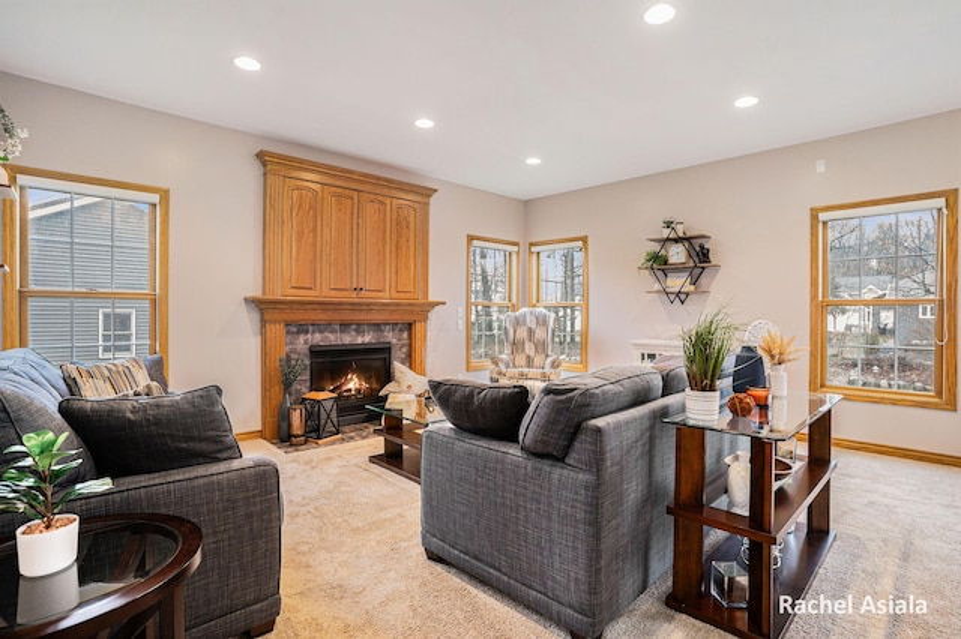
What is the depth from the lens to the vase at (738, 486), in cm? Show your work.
Edge pixels: (738, 451), (740, 514)
Physical size across the line of sight ≈ 25.5 cm
Apparent size = √((740 − 738)² + (514 − 451)²) = 63 px
Focal length ≈ 500 px
Depth = focal length × physical size / apparent size = 500 × 25.5 / 63 = 202.4 cm
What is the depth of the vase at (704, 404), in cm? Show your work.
Edge pixels: (684, 404), (719, 404)
Physical size across the line of sight ≈ 13.3 cm
Apparent size = 719 − 684 = 35 px
Depth = focal length × physical size / apparent size = 500 × 13.3 / 35 = 190.0 cm
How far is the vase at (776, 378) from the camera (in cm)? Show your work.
Edge pixels: (777, 364), (777, 396)
Physical size across the line of sight ≈ 14.3 cm
Apparent size = 396 − 364 = 32 px
Depth = focal length × physical size / apparent size = 500 × 14.3 / 32 = 223.4 cm
